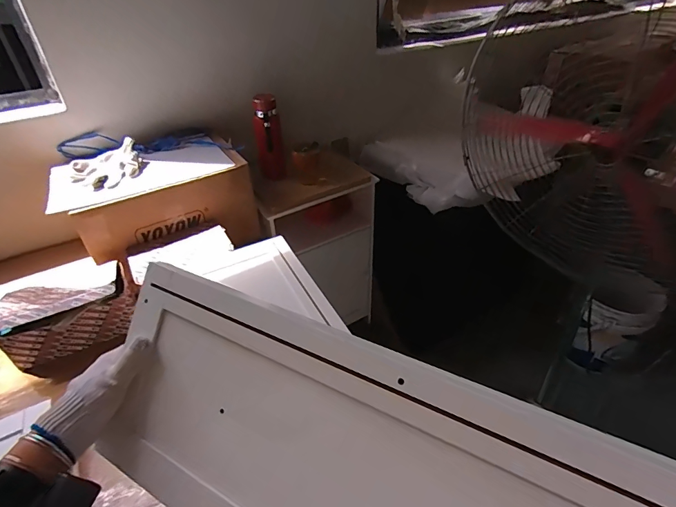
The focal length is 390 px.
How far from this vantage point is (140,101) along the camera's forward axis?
122.4cm

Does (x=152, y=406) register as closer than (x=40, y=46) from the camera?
Yes

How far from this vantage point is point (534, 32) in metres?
1.90

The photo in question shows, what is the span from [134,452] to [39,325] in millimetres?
508

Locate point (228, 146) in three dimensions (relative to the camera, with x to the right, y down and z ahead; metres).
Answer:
(-0.328, -0.320, 1.143)

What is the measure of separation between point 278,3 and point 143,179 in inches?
29.70

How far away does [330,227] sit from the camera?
5.066 ft

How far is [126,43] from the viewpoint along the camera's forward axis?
1.08 m

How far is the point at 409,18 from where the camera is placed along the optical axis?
1560 mm

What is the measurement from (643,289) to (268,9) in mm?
1757

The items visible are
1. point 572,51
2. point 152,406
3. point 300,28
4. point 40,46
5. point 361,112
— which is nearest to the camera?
point 152,406

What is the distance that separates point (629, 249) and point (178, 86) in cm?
133.9

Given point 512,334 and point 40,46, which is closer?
point 40,46

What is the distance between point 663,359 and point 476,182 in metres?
1.32

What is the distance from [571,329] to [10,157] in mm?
1729

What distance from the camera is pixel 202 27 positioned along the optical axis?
116.1cm

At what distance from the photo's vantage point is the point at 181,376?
1.332ft

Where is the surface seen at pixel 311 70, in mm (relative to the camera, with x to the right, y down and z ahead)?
(-103, -682, 1434)

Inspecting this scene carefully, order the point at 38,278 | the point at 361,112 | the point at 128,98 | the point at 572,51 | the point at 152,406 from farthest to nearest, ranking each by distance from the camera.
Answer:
the point at 572,51 → the point at 361,112 → the point at 128,98 → the point at 38,278 → the point at 152,406

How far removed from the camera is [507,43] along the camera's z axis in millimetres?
1971

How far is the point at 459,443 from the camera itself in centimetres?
36.9

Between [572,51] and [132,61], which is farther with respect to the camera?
[572,51]

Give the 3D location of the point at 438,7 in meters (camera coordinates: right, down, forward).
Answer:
(0.413, -1.012, 1.601)
